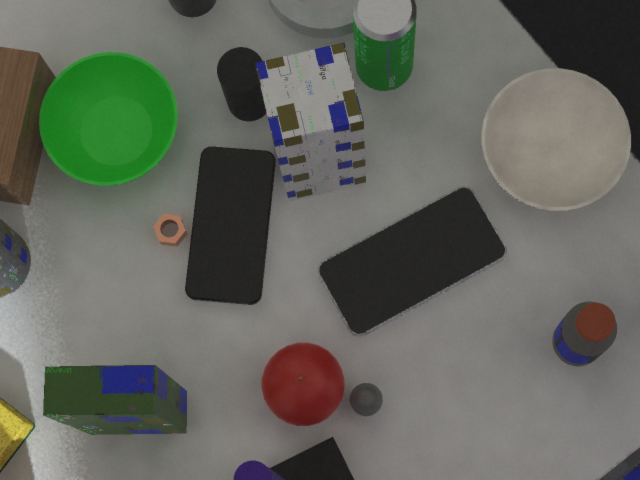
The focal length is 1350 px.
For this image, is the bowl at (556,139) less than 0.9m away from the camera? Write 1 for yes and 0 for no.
0
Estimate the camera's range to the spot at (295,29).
It's about 1.26m away.
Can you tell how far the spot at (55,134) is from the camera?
That's 1.22m.
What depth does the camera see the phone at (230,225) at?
That's 1.21m.
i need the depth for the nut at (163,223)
Roughly 1.22m.
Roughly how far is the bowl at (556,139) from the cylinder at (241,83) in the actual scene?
approx 0.29m
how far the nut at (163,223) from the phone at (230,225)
It's about 0.06m.
